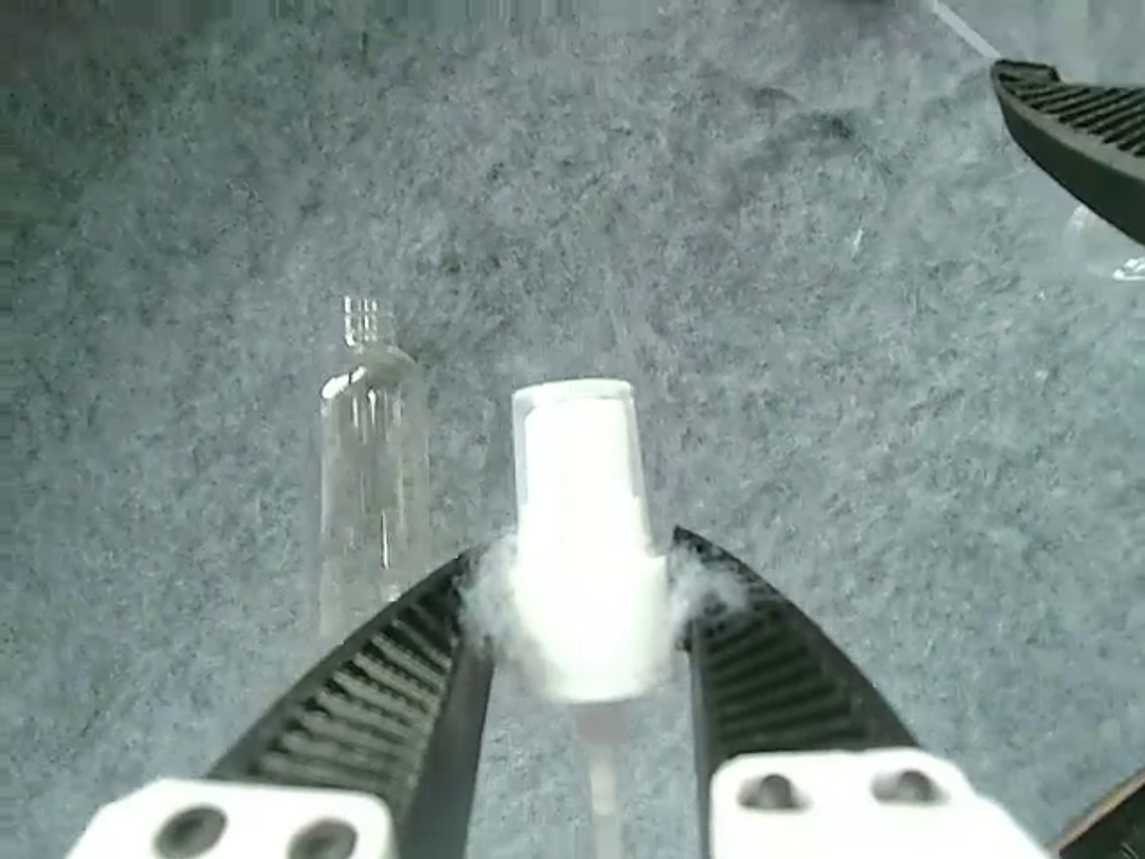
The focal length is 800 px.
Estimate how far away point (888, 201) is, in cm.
25.4
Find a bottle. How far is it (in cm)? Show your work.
Pixel: (376, 410)
Edge pixels: (321, 468), (426, 468)
Size in pixels = 426 - 321 = 105 px
True size ≈ 3.9 cm
Distance = focal length · true size / size in pixels = 800 · 3.9 / 105 = 29.7 cm
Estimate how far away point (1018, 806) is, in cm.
26.2
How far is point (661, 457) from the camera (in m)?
0.27
